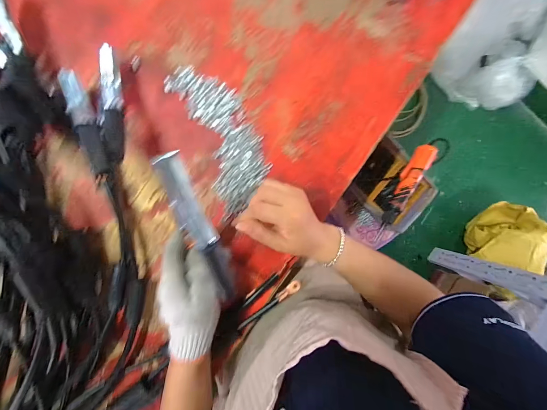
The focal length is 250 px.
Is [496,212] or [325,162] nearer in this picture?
[325,162]

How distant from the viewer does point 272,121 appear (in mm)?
366

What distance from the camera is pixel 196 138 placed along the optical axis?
350mm

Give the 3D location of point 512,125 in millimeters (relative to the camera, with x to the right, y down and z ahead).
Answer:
(1355, -447, 1422)

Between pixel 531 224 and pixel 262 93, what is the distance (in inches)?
61.41

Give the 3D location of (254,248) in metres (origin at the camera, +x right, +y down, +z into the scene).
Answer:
(-0.029, 0.065, 0.378)

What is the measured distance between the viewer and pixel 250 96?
1.175 ft

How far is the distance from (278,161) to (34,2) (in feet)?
1.189

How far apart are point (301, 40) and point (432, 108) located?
1.443 meters

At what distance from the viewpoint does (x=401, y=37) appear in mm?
394

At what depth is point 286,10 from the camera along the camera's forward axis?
362mm

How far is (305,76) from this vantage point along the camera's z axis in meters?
0.370

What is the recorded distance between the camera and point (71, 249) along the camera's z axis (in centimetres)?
31.9

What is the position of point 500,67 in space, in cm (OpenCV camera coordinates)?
(108.7, -65.8, 120.1)

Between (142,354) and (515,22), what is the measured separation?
170.0 centimetres

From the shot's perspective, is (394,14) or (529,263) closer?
(394,14)

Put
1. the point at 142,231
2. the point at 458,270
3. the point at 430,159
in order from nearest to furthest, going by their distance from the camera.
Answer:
the point at 142,231 → the point at 430,159 → the point at 458,270

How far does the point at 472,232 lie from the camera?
1.259 meters

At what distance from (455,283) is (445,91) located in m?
1.031

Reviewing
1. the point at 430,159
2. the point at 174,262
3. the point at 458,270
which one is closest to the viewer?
the point at 174,262

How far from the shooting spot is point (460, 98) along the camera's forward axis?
1.385 m

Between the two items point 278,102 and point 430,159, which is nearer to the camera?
point 278,102

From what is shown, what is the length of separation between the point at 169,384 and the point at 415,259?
1338mm
